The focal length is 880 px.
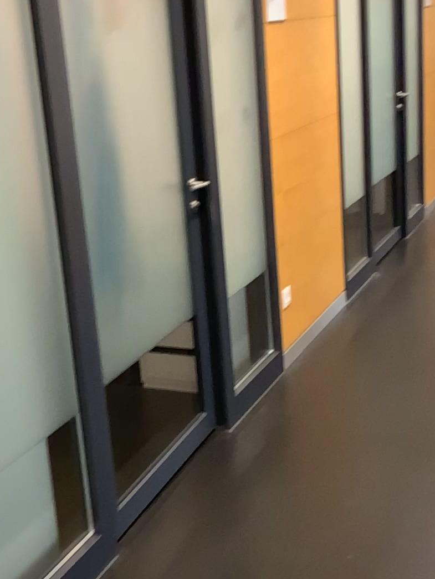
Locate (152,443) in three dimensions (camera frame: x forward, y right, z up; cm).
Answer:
(350, -26, -61)

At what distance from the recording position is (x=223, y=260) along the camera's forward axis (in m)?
3.54

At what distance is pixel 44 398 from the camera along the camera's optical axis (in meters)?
2.54

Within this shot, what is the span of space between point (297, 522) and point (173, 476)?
522 mm

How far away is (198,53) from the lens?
3251mm

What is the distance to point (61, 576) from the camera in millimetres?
2586

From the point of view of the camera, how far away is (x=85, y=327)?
256 centimetres

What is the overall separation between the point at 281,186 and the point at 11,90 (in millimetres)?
2182

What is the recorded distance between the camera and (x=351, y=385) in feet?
13.0

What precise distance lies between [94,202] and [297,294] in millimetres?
1898

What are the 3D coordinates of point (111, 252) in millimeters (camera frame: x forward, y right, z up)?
(2842, -345, 119)

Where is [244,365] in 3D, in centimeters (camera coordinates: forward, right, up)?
(384, 11, -32)

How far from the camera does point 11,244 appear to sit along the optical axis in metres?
2.36

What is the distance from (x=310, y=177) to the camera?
4329 mm

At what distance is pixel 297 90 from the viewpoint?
4.28 m
